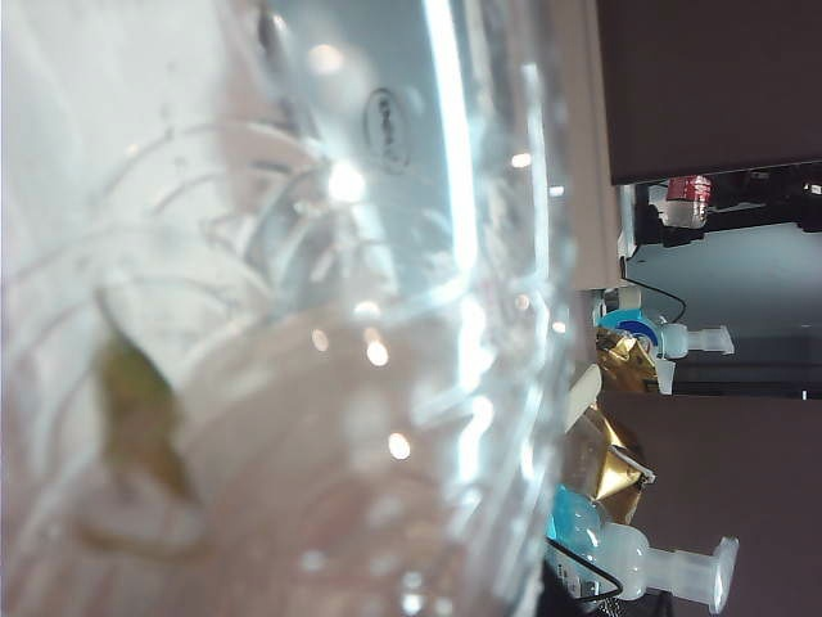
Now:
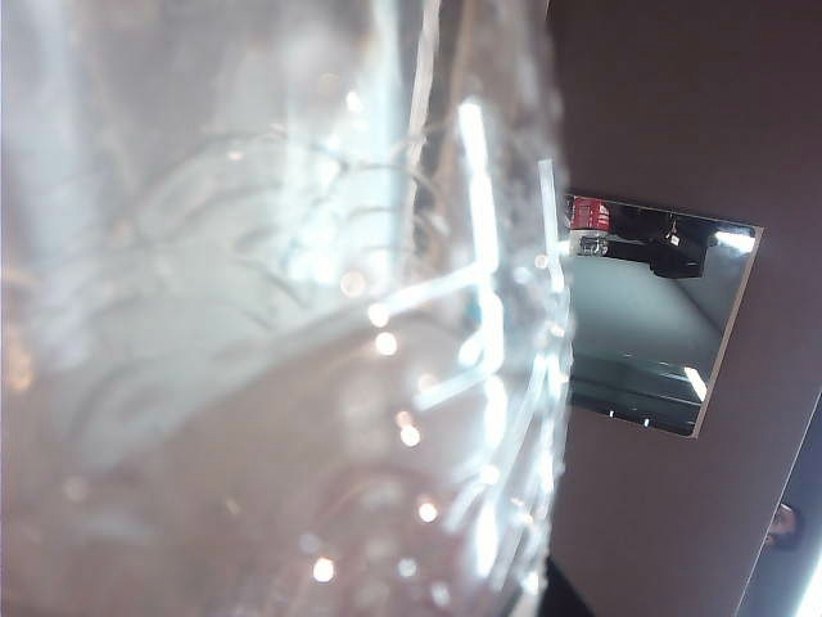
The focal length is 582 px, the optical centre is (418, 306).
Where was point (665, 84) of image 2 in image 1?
[745, 36]
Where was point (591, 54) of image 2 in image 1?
[656, 34]
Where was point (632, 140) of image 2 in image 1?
[727, 103]
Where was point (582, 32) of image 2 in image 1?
[640, 16]
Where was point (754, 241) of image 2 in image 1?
out of view
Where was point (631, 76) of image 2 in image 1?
[705, 40]
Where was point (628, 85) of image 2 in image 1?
[705, 50]
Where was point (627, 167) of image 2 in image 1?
[730, 131]
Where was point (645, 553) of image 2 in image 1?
out of view
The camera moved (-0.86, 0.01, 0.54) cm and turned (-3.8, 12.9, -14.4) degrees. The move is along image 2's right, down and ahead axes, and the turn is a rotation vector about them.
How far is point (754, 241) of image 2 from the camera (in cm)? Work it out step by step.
In image 1: out of view, so can't triangulate
Depth ~ 49.1 cm
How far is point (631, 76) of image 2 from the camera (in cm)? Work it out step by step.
In image 1: (705, 40)
Lens distortion: small
Corrected for the turn = (705, 40) rotated by (3.8, -12.9, 14.4) degrees = (619, 79)
Disparity in x = 619 - 631 = -12 px
Pixels from centre = 619 - 418 = 201 px
Depth = (focal length * move right - pixels from centre * move ahead) / disparity = (582 * (-0.86) - 201 * 0.54) / (-12) = (-500.52 - 108.54) / (-12) = -609.06 / (-12) = 50.8 cm
